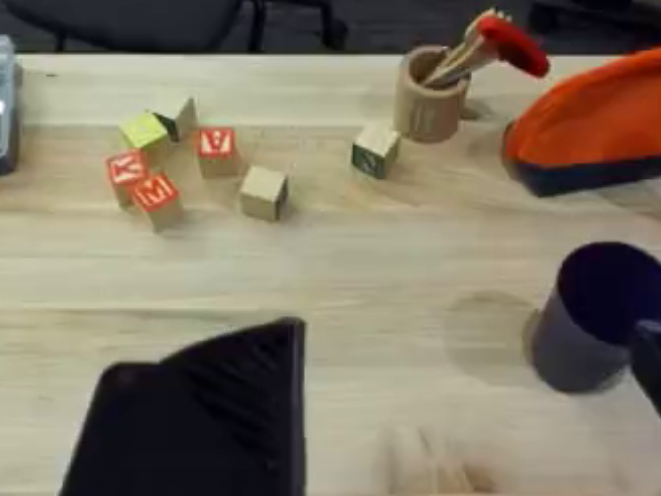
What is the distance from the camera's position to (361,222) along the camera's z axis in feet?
1.982

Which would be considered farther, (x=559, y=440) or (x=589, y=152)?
(x=589, y=152)

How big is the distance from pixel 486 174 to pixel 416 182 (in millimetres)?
61

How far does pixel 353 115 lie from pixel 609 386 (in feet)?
1.025

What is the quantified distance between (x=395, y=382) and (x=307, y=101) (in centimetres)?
27.8

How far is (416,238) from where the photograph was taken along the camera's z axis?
0.597m

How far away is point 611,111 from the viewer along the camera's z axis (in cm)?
58.8

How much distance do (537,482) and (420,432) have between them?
84mm

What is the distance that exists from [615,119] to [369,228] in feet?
0.692

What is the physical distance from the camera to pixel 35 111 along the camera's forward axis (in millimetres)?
660

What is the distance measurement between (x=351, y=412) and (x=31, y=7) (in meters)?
1.161

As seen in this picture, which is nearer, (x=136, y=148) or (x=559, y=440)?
(x=559, y=440)

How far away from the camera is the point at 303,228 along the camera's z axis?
23.64 inches

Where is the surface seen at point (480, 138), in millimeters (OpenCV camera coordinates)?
(132, -96, 656)

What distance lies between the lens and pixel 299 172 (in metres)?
0.630

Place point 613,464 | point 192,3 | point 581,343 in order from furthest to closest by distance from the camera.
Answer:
point 192,3, point 613,464, point 581,343

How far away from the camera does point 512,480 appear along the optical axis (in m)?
0.497

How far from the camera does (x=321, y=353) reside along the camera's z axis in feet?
1.776

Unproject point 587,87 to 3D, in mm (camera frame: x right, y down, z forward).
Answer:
(193, -120, 564)

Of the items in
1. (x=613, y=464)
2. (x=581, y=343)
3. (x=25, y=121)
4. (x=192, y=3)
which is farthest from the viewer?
(x=192, y=3)

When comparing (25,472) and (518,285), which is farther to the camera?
(518,285)

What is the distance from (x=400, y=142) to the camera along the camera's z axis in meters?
0.651

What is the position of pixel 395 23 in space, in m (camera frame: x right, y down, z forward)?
(0.173, -0.595, 1.979)
